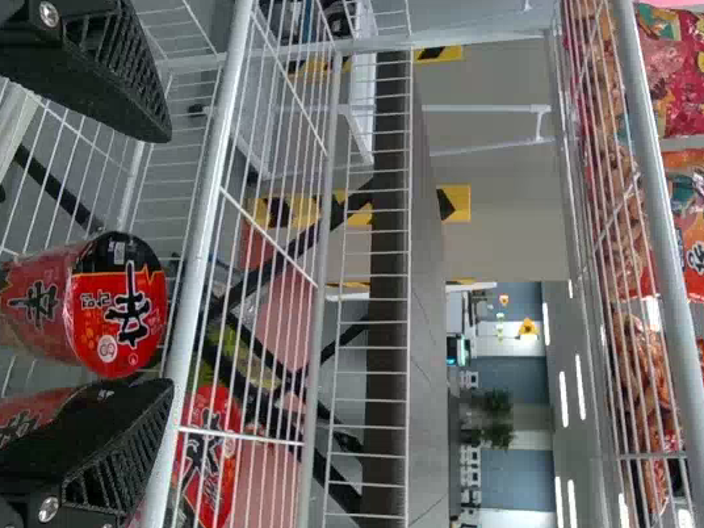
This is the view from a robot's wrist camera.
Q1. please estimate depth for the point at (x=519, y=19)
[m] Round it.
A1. The depth is 0.64 meters.

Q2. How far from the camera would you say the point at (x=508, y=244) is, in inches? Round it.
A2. Somewhere near 74 inches.

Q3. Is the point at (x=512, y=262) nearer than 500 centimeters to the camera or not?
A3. yes

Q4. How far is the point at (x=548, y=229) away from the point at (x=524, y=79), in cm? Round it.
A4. Just about 52 centimeters.

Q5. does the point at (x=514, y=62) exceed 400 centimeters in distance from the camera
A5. no

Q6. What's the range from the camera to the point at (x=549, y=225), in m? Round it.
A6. Estimated at 1.71 meters.

